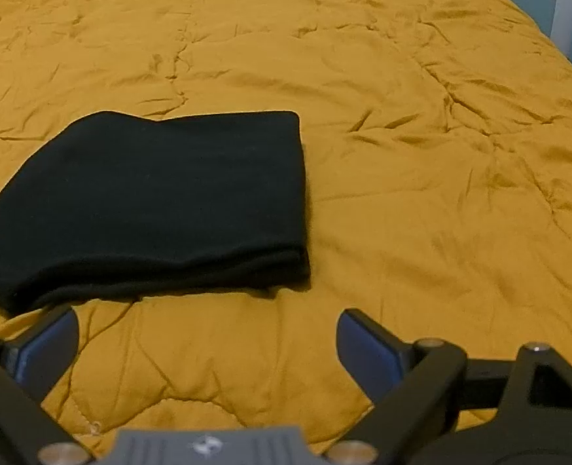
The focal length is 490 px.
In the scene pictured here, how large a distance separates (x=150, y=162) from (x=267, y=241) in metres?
0.143

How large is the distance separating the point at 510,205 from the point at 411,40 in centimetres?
45.7

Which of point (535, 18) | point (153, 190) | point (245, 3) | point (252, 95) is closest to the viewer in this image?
point (153, 190)

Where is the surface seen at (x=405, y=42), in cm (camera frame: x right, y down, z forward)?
(19.3, -28.8, 70.3)

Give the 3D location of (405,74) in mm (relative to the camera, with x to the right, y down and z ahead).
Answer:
(153, -191, 574)

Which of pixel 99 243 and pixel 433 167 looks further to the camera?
pixel 433 167

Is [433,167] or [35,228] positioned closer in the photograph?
[35,228]

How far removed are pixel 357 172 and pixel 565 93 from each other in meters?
0.371

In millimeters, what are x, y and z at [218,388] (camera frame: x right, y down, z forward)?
(-29, 71, 214)

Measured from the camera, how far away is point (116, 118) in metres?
0.428

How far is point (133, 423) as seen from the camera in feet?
0.665

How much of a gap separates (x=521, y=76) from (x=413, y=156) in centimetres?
33.0

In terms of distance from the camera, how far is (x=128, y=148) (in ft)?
1.270

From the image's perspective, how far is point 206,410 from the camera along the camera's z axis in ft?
0.684

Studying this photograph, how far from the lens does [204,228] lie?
29.5 centimetres

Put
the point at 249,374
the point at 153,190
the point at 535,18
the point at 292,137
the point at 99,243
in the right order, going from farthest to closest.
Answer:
the point at 535,18 → the point at 292,137 → the point at 153,190 → the point at 99,243 → the point at 249,374

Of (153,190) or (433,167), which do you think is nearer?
(153,190)

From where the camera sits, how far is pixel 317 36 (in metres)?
0.691

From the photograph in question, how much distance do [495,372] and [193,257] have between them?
0.203m

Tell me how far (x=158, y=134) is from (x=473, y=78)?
0.412 metres

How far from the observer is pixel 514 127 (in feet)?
1.589

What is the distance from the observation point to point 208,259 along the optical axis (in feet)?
0.886

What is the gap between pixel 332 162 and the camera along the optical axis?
0.422 m
